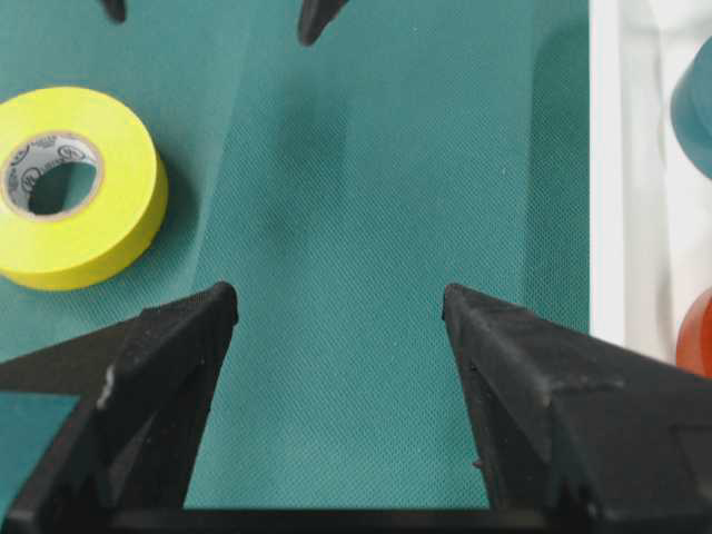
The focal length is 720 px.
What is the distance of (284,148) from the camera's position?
281 mm

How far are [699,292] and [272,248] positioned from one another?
0.506ft

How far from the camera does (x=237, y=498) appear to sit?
236 millimetres

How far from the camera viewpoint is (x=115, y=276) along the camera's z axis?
10.35 inches

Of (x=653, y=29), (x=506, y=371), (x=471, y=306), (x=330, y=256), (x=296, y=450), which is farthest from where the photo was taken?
(x=653, y=29)

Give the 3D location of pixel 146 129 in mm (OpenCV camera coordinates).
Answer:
(-75, -54, 264)

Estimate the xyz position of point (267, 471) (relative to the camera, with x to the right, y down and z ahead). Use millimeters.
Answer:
(-28, 64, 240)

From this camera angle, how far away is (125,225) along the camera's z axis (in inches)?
9.89

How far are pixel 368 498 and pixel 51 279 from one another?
0.428 feet

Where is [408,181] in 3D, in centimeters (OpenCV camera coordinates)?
(2.2, -3.6, 27.6)

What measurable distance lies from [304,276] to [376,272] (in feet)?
0.09

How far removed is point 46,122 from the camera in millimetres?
262

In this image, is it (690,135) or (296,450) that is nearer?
(296,450)

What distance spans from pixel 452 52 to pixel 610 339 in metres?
0.14

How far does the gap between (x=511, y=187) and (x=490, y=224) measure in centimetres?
1.8

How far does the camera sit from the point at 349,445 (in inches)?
9.53

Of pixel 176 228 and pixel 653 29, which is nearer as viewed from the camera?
pixel 176 228

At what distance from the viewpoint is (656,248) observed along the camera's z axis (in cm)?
26.3

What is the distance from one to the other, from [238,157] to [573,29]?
0.485 ft

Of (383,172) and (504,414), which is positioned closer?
(504,414)

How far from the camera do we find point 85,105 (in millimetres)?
266

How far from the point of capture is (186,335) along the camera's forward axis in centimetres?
12.1

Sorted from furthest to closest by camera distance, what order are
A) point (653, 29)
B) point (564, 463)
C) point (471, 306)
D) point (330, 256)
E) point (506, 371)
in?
point (653, 29)
point (330, 256)
point (471, 306)
point (506, 371)
point (564, 463)
